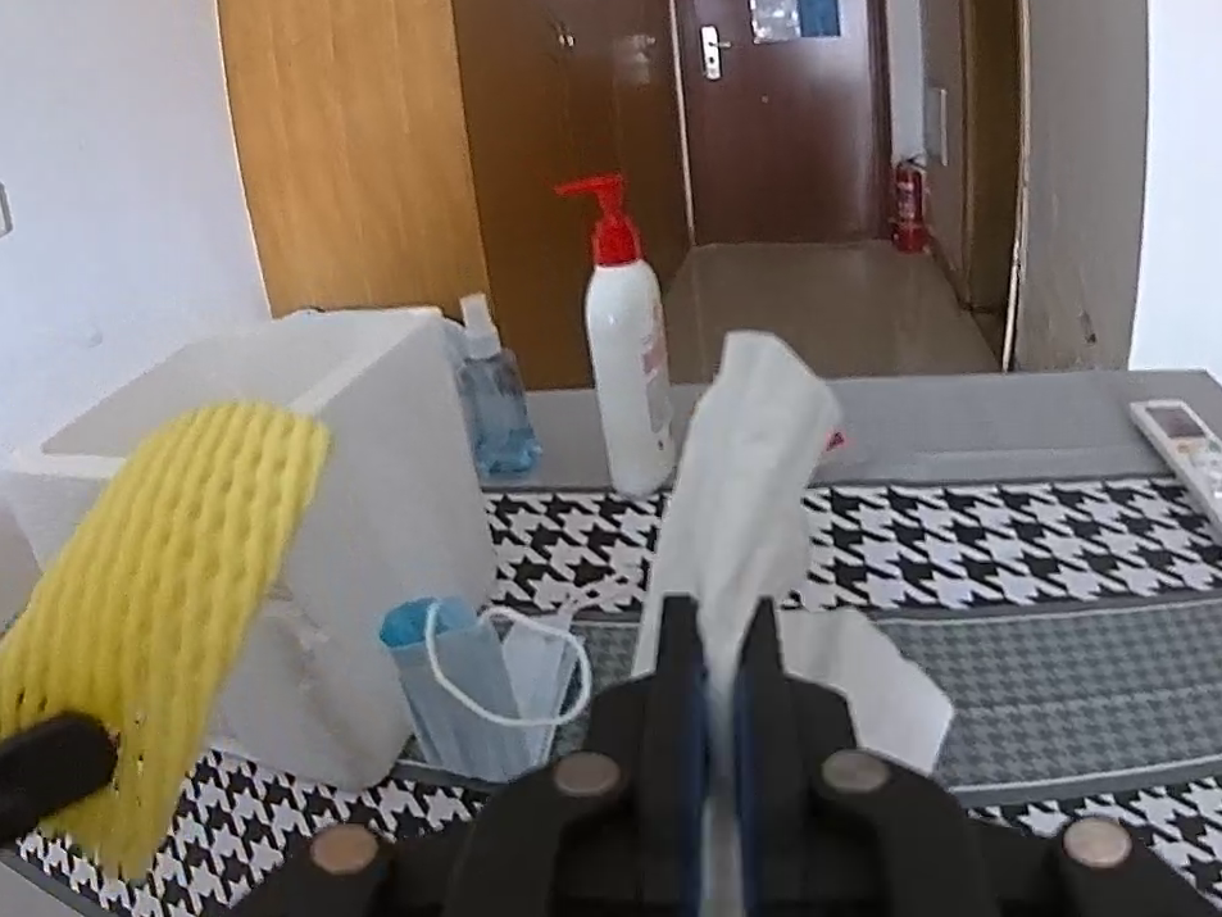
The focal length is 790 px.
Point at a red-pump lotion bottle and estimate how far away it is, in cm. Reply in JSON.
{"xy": [626, 366], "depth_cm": 46.4}
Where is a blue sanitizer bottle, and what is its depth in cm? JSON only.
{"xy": [490, 390], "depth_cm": 51.6}
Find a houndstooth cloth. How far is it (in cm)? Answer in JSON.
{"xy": [1035, 546], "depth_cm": 41.7}
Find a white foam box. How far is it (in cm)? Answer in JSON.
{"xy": [382, 486], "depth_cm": 31.2}
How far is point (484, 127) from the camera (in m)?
1.498
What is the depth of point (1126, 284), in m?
1.342
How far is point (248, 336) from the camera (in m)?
0.376
